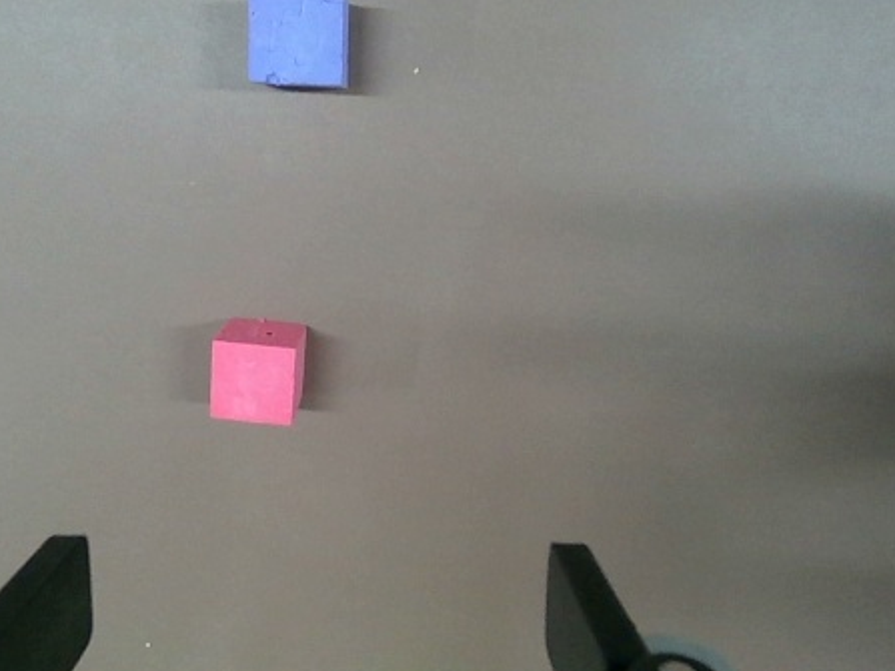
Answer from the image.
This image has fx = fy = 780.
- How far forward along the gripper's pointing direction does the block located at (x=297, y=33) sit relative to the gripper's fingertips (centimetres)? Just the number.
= 35.3
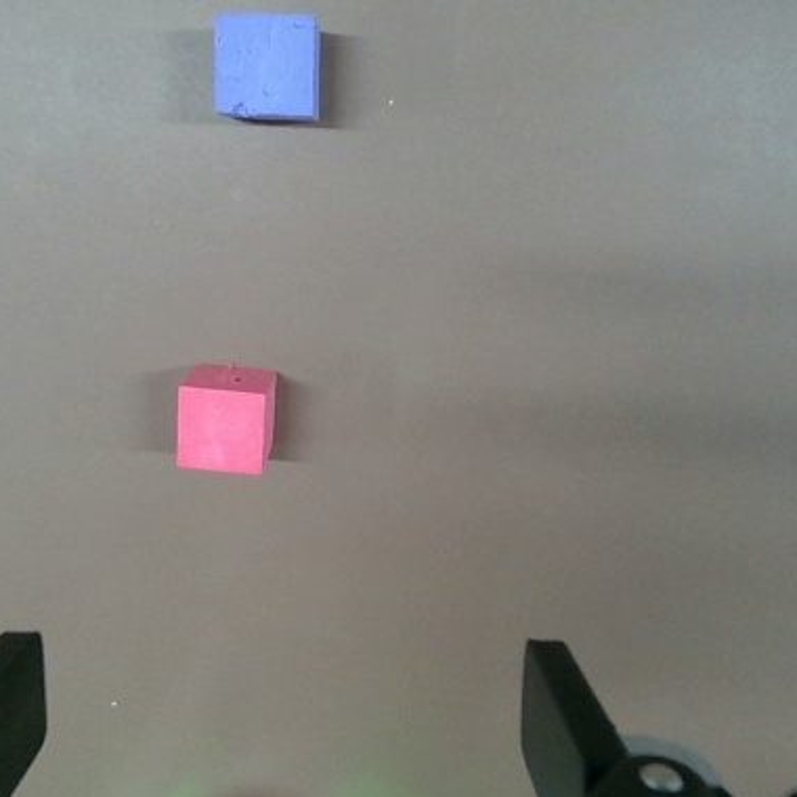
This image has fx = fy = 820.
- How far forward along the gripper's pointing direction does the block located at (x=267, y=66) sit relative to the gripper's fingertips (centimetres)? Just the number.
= 35.2
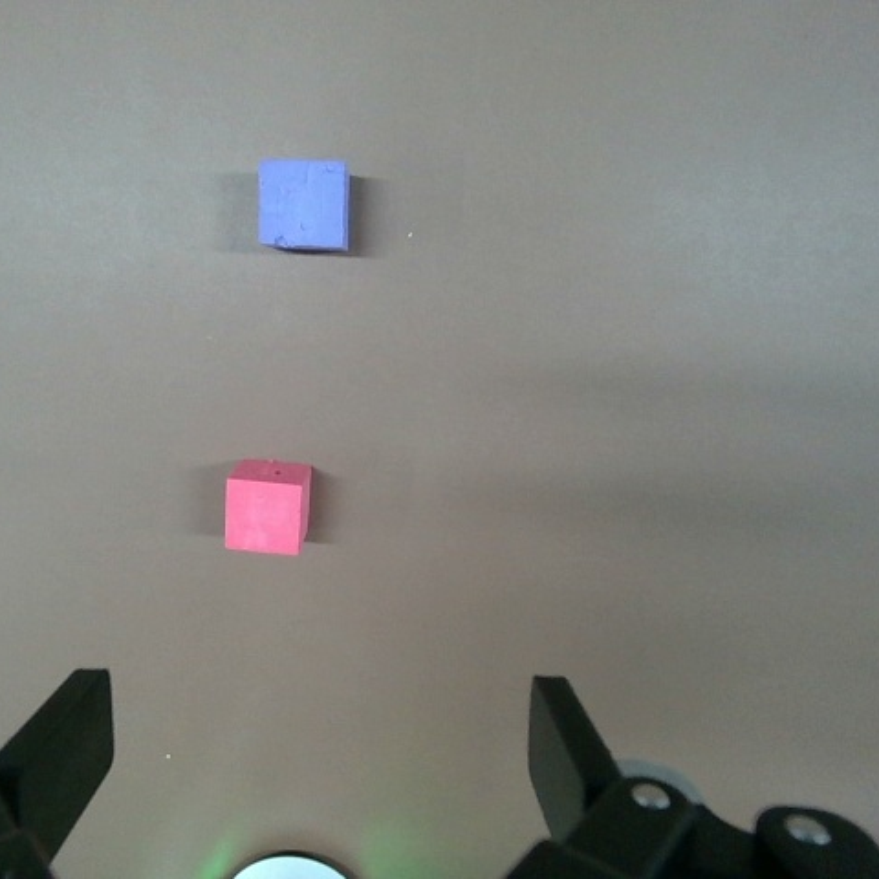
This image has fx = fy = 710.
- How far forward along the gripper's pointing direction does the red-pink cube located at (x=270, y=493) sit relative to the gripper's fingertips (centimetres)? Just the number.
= 39.7
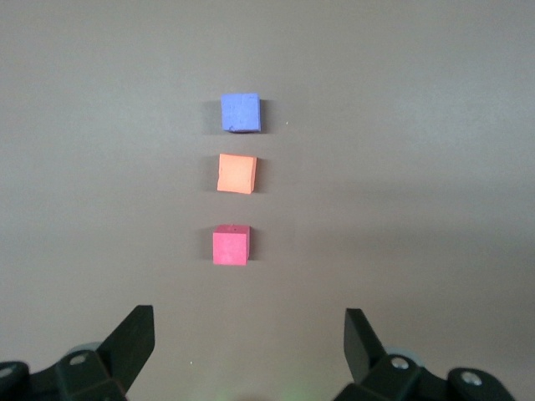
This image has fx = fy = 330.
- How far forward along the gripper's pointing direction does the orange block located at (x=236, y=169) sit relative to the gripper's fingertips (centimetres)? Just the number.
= 39.8
